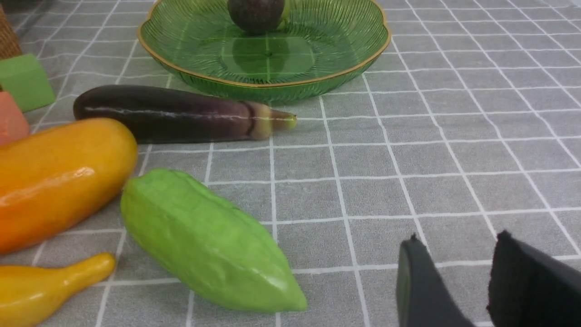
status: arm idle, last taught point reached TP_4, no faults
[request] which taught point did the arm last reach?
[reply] TP_4
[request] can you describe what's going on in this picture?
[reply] a bunch of produce-like items, including a dark purple eggplant, a bumpy green vegetable and some yellow-orange ones, sit on the left side of a grey surface. a green dish with a dark round item in it is at the top, and black gripper fingers poke in at the bottom right.
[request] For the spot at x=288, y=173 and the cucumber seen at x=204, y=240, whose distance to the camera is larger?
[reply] the spot at x=288, y=173
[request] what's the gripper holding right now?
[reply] nothing, it's empty
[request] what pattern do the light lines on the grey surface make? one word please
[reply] grid
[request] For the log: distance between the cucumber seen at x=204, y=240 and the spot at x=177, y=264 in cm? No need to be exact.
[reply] 2 cm
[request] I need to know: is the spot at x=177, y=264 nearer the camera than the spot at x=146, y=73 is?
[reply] yes
